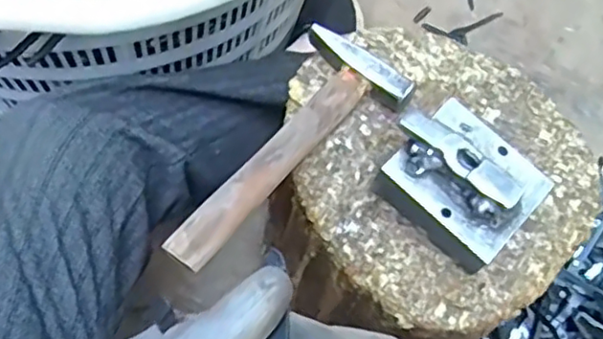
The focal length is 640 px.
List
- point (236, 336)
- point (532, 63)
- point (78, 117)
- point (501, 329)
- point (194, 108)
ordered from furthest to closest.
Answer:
1. point (532, 63)
2. point (501, 329)
3. point (194, 108)
4. point (78, 117)
5. point (236, 336)

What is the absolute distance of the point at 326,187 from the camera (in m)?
0.455

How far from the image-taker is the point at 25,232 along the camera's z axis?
0.424 metres

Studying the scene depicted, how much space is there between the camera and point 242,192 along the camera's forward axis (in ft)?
1.393

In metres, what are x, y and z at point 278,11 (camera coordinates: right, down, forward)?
(-0.025, -0.168, 0.682)

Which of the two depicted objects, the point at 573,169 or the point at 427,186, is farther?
the point at 573,169

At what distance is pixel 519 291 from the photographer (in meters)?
0.443

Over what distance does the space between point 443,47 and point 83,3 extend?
0.927ft

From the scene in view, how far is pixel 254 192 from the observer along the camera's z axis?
0.429m

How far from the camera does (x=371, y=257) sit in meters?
0.437

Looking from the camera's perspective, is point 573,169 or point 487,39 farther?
point 487,39

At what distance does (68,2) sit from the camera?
474mm

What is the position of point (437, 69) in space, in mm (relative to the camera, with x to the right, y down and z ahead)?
(109, -80, 510)

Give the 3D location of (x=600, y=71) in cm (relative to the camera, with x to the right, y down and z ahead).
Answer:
(43.8, -14.4, 93.9)

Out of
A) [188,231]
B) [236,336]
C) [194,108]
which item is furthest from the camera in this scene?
[194,108]

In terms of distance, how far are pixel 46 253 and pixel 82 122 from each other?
0.331 feet

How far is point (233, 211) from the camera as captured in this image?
42.1 cm

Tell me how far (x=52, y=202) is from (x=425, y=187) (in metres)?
0.252

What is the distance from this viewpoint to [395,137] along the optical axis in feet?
1.573

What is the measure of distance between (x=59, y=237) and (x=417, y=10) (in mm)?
690

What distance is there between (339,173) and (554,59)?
620mm

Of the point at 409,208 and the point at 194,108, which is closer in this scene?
the point at 409,208

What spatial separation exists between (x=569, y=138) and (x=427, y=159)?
0.493 ft
